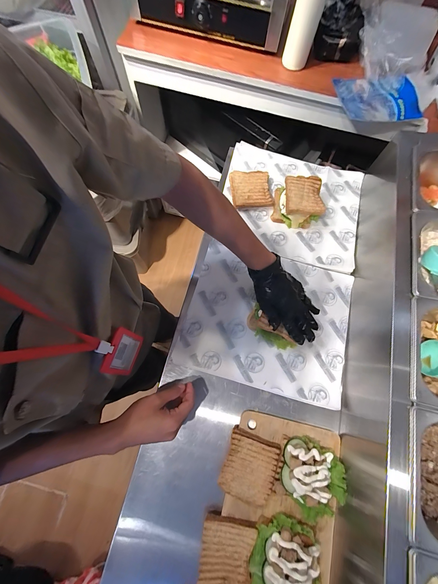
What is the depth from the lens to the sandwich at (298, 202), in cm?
60.7
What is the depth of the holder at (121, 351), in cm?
40.1
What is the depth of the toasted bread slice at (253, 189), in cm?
63.5
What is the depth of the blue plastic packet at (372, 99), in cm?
66.6
